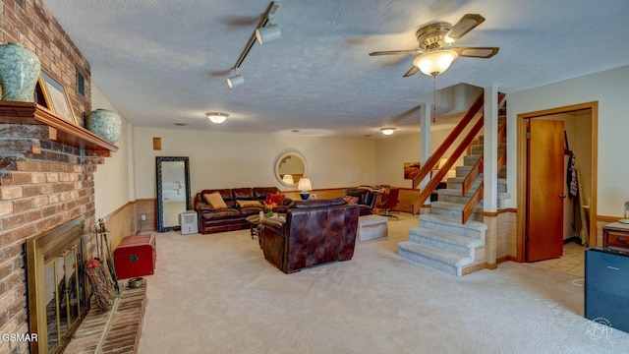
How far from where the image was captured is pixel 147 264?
3.69 m

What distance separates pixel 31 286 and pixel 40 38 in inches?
55.1

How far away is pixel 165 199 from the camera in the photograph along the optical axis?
6.59m

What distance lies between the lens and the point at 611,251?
8.14 feet

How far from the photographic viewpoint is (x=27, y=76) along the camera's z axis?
1232 millimetres

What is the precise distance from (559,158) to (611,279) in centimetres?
239

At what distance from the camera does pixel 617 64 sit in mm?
3008

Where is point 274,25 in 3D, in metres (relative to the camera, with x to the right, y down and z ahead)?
(-0.26, -0.97, 1.88)

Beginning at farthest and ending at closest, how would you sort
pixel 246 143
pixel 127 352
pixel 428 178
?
pixel 246 143, pixel 428 178, pixel 127 352

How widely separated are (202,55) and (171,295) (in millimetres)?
2469

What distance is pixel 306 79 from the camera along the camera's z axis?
10.7ft

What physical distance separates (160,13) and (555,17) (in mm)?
2641

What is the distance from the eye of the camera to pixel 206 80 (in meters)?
3.25

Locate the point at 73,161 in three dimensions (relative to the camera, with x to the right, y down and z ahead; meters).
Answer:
(-1.77, -0.11, 2.14)

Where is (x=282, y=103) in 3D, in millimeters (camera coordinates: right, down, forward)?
(-485, -1111, 4445)

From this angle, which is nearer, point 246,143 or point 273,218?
point 273,218

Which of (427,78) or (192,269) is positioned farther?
(192,269)

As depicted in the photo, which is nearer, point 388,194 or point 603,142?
point 603,142

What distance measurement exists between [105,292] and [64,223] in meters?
0.75

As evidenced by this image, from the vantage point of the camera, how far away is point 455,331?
2.37 metres

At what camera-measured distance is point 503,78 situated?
3414 millimetres

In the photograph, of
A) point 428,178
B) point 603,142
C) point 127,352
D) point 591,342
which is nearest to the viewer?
point 127,352

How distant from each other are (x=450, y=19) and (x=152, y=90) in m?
3.35
